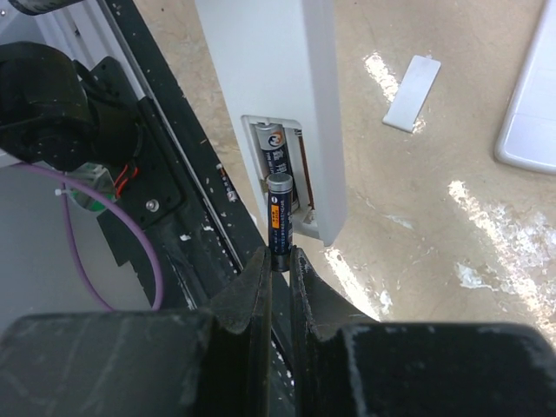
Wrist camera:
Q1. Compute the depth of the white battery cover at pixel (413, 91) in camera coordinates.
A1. 0.29m

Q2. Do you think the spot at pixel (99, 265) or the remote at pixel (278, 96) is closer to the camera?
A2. the remote at pixel (278, 96)

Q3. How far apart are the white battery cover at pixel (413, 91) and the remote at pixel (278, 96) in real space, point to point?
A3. 0.22m

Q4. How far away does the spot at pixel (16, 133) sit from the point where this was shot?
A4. 0.25m

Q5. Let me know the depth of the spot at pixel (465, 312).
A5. 0.27m

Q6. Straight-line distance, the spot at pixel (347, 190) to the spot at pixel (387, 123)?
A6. 0.07m

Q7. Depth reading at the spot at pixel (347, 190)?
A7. 0.31m

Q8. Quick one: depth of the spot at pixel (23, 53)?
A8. 0.25m

